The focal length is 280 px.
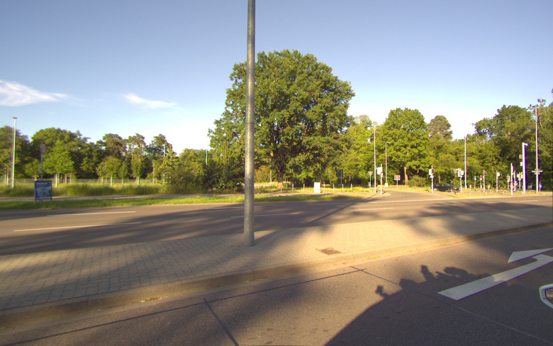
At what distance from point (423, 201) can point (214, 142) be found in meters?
30.4

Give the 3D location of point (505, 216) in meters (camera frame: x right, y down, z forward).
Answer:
(8.12, 1.41, 10.13)

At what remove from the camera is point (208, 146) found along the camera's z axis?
135 feet

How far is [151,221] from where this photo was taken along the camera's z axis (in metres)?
8.64

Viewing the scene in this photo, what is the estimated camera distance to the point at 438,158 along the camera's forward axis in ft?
252

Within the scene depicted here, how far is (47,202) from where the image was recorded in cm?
1332

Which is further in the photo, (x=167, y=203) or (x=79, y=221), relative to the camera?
(x=167, y=203)

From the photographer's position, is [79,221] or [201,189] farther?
[201,189]

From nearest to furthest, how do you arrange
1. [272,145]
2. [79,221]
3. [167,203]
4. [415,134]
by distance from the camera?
[79,221]
[167,203]
[272,145]
[415,134]

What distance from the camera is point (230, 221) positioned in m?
8.74

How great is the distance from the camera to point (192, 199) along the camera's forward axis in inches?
661

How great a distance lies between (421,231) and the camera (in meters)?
6.99

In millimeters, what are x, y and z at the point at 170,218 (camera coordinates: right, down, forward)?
(-3611, 1379, 9482)

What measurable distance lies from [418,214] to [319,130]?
29963mm

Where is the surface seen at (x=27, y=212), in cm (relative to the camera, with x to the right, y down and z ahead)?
(-956, 136, 1079)

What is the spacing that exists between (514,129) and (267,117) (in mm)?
61618

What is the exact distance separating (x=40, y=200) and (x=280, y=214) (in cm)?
1199

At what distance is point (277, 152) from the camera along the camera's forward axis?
47.4 m

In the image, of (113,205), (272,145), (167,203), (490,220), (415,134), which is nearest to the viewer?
(490,220)

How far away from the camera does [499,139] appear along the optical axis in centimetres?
7548

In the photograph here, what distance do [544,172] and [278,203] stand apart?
7753 centimetres

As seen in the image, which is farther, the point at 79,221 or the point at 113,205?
the point at 113,205

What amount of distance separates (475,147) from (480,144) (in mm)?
1608
